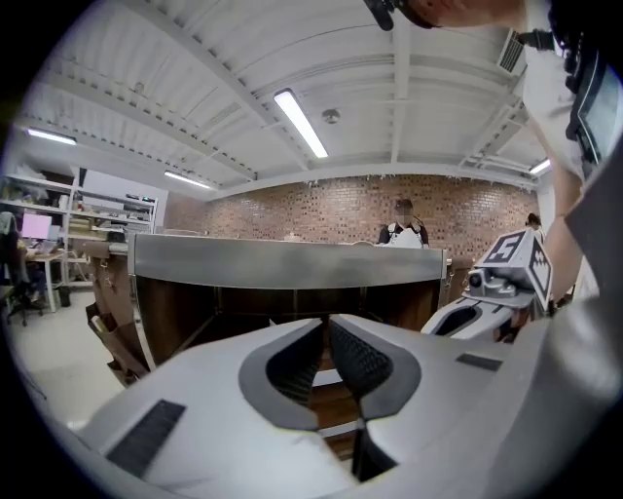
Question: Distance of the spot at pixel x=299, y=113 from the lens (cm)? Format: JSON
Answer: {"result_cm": 115.0}

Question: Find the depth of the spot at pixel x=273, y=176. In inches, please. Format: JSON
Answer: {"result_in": 111.5}

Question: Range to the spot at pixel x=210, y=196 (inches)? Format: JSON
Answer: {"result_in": 135.0}

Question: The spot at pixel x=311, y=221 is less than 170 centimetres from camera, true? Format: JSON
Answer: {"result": false}

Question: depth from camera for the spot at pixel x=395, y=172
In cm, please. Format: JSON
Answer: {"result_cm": 210.8}

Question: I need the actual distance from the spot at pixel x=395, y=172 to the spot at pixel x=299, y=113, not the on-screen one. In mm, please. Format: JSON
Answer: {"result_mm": 1763}

